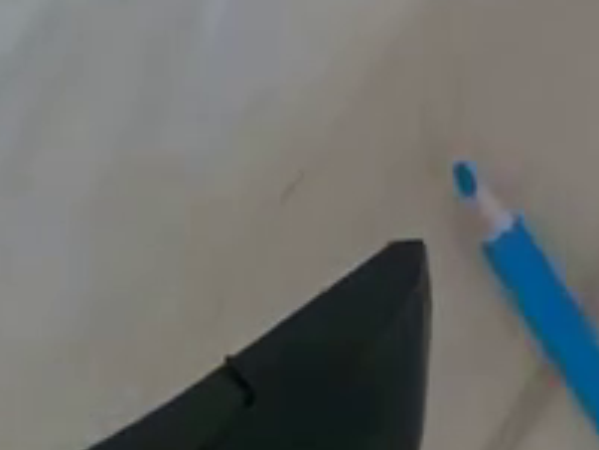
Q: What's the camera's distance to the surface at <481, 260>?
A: From the look of it, the surface at <481, 260> is 15.4 cm from the camera.
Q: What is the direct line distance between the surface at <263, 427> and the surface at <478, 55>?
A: The distance from the surface at <263, 427> to the surface at <478, 55> is 9.6 cm.
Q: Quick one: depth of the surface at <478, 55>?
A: The camera is separated from the surface at <478, 55> by 15.0 cm.
